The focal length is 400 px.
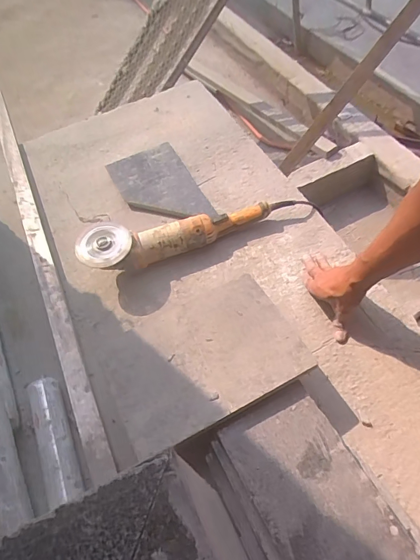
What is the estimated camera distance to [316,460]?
0.534m

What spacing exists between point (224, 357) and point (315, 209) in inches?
17.80

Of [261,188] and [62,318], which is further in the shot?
[261,188]

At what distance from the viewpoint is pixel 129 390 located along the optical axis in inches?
22.60

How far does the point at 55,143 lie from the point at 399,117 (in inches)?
79.09

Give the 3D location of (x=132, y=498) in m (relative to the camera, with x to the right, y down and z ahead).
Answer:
(-0.044, 0.125, 0.226)

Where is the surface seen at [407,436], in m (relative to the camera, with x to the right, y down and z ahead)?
(0.307, 0.243, 0.614)

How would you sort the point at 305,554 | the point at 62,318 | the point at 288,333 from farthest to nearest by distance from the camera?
the point at 62,318 > the point at 288,333 > the point at 305,554

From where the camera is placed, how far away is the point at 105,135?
111.5 cm

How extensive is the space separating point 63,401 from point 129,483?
0.482m

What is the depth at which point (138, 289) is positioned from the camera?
0.800 m

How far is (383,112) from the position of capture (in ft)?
7.574

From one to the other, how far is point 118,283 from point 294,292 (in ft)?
1.160

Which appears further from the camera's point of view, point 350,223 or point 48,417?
point 350,223

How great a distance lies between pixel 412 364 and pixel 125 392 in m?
0.479

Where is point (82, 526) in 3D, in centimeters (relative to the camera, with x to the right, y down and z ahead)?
(-7.1, 13.8, 22.1)

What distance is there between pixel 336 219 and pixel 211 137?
3.404ft

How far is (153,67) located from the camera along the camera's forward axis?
205.0cm

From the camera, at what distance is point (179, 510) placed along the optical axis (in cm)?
22.1

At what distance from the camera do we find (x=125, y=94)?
7.181ft

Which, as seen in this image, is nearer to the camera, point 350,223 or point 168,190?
point 168,190

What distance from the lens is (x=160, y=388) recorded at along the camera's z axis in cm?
57.1

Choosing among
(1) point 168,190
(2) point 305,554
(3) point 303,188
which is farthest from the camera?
(3) point 303,188
